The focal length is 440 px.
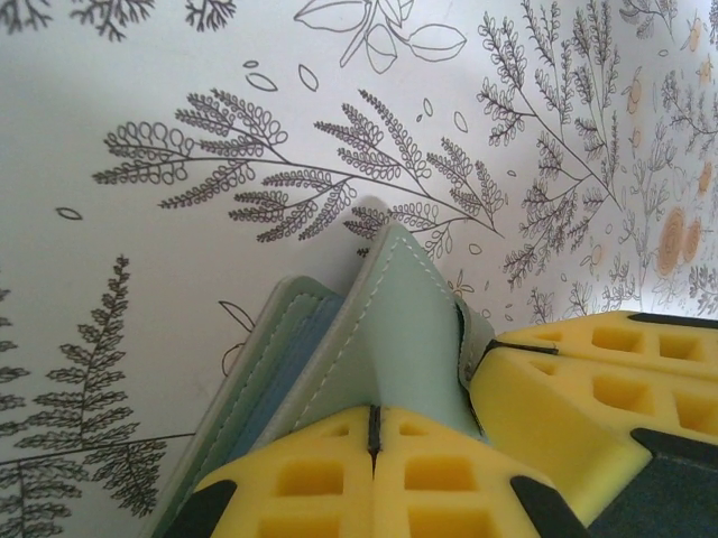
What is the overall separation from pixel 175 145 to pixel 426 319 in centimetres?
6.6

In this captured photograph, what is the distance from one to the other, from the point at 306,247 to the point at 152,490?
0.056 meters

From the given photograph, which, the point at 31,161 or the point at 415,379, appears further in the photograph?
the point at 415,379

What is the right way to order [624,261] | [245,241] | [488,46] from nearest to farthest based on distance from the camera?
[245,241] < [488,46] < [624,261]

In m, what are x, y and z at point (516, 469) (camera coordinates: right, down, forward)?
(0.023, 0.030, 0.066)

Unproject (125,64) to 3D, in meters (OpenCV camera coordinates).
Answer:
(-0.036, -0.032, 0.066)

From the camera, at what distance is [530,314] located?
0.160m

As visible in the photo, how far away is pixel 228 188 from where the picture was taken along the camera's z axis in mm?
80

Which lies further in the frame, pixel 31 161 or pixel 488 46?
pixel 488 46

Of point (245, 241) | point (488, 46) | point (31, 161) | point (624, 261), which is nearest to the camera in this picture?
point (31, 161)

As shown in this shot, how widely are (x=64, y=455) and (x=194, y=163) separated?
0.053m

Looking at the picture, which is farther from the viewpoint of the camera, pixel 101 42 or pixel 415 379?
pixel 415 379

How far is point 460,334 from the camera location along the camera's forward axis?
0.386ft

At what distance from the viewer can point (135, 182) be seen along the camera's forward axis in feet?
0.231

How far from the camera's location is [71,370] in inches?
2.74

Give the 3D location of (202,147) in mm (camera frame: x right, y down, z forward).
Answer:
(-28, -21, 76)

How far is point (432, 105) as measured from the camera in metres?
0.109

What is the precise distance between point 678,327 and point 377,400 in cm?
7.3

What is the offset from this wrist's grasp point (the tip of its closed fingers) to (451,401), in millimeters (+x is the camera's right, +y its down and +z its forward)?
(21, 0, 20)

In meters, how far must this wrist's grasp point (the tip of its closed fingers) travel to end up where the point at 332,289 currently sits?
0.032

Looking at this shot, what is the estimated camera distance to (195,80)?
73mm

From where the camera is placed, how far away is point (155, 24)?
0.223ft

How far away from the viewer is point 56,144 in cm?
6.3

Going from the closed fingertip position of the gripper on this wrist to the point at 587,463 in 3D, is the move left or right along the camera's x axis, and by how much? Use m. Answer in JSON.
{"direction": "right", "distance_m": 0.038}

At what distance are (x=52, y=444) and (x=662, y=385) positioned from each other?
0.359 ft

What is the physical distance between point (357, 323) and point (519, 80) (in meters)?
0.091

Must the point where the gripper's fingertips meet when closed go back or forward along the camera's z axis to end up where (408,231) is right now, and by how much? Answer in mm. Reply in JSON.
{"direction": "forward", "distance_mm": 18}
